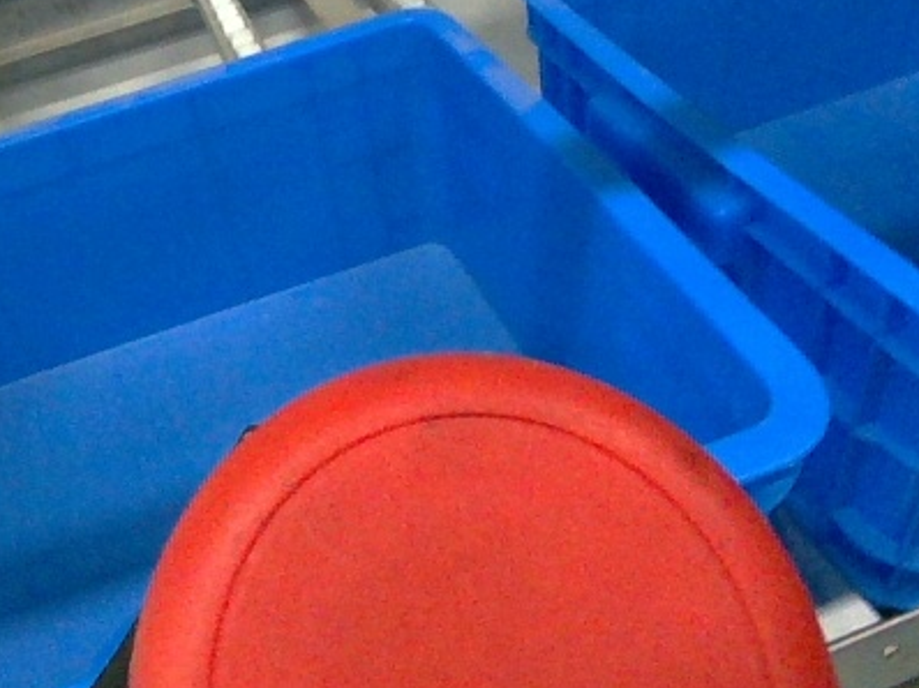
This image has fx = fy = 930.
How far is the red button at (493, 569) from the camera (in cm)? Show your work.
Real size ≈ 4.8 cm
Edges: (158, 569), (795, 569)
Size in pixels = 795 - 158 = 637 px
Distance from the camera = focal length · real size / size in pixels = 930 · 4.8 / 637 = 7.0 cm
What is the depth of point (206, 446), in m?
0.494
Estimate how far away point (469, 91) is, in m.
0.454
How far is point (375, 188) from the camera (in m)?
0.539
